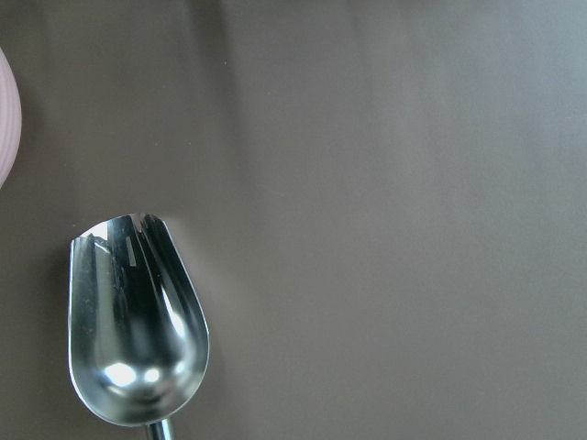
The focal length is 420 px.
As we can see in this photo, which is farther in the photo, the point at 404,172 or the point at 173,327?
the point at 404,172

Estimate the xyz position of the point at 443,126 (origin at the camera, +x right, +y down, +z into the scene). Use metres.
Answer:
(0.118, -0.073, 0.336)

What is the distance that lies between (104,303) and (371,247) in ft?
0.662

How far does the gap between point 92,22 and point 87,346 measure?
24.2 cm

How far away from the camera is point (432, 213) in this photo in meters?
0.336

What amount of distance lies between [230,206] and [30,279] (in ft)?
0.531

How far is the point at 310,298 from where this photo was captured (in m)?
0.332

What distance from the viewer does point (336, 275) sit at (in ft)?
1.092

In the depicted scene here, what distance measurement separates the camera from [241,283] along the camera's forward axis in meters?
0.330

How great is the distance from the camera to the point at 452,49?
13.22 inches

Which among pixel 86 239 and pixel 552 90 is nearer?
pixel 86 239

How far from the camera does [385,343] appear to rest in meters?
0.334

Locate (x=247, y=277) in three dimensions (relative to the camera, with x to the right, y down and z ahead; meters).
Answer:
(-0.037, 0.046, 0.330)

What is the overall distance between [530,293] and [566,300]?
0.099ft

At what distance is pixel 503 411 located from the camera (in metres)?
0.338

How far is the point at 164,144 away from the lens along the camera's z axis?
0.327 m

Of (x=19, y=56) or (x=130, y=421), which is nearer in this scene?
(x=130, y=421)

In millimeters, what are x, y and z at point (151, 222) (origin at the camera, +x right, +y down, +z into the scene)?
(-107, 3, 316)

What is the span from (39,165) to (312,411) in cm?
28.3

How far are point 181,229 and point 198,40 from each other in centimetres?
14.7

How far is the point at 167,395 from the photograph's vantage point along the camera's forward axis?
0.300 m
